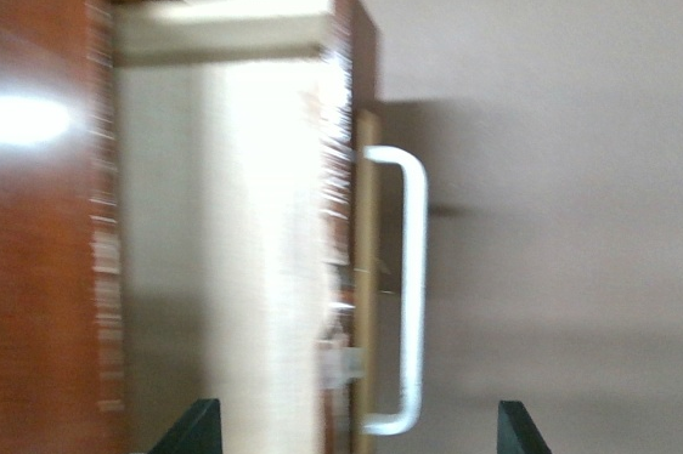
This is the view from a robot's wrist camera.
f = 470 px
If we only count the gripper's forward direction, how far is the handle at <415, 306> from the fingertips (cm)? 10.2 cm or so.
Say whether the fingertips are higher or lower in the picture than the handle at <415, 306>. In the picture, the fingertips appear lower than the handle at <415, 306>.
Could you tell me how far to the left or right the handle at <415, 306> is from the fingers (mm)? Roughly 24 mm to the right for the handle at <415, 306>.
